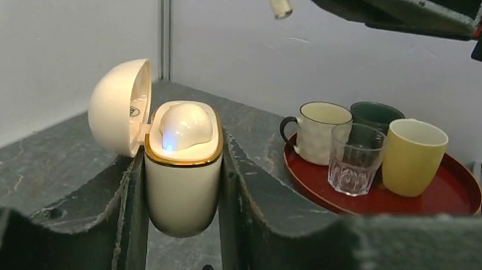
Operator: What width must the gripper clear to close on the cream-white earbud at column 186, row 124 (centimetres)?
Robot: approximately 1.5 cm
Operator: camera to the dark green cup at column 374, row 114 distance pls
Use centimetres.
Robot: approximately 67.8 cm
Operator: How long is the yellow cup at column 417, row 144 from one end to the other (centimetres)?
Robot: approximately 11.8 cm
